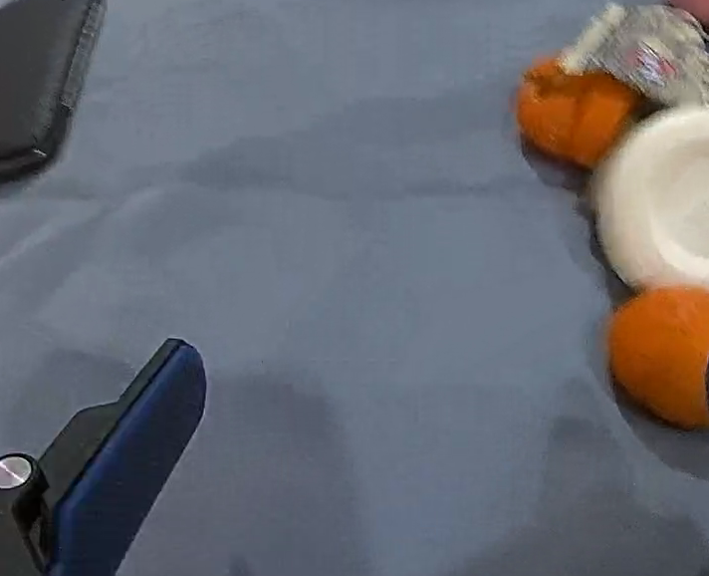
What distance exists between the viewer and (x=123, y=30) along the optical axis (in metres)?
0.29

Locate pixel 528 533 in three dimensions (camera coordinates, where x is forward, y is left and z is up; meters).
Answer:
(0.132, -0.038, -0.059)

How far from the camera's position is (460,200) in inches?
7.74

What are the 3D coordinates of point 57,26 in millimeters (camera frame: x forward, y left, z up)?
(273, 160, 125)

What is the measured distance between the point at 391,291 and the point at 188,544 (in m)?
0.09

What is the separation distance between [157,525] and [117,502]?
6.4cm

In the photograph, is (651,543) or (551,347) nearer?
(651,543)

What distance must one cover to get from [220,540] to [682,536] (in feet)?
0.36

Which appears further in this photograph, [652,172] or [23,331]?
[23,331]

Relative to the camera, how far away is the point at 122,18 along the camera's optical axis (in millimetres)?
295

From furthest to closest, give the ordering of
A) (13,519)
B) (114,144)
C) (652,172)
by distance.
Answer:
(114,144), (652,172), (13,519)

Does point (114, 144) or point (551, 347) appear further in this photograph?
point (114, 144)

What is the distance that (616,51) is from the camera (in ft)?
0.59

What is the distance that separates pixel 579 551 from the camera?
0.13 m

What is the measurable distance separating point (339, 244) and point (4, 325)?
116 mm

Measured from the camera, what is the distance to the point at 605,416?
14.6 cm

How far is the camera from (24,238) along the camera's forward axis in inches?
8.00

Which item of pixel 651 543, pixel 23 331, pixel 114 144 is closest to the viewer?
pixel 651 543

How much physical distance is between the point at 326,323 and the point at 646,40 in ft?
0.48

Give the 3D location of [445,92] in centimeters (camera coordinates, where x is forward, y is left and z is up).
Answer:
(23.1, -3.5, 7.6)

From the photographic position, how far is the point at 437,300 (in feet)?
0.57

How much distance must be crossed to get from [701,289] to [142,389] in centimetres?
13.0

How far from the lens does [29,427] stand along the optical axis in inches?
6.24
